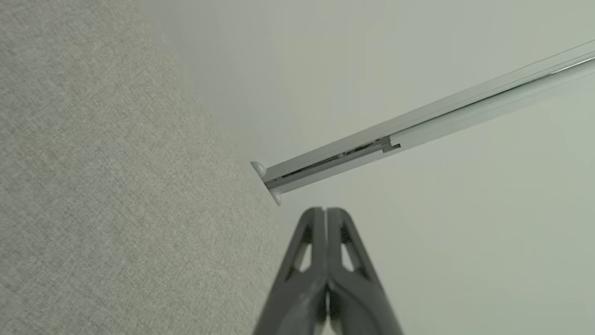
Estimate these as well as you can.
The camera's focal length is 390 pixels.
Q1. I want to know how far the point at (331,130) is from the camera.
A1. 74.3 centimeters.

Q2. Which has the larger distance to the camera, the point at (47,226) or the point at (83,98)?
A2. Looks like the point at (83,98).

Q3. What's the straight distance from the point at (536,162) over to the point at (83,98)?
A3. I'd say 76.2 centimeters.

Q4. Work out how far the point at (80,146) is from the camera's viewpoint.
A4. I'd estimate 21.3 centimeters.

Q5. Looking at this photo, would you say the point at (536,162) is nearer to the camera than the point at (25,227)?
A5. No

Q6. In this picture, how far from the camera is the point at (435,139)?
A6. About 72.7 centimeters.

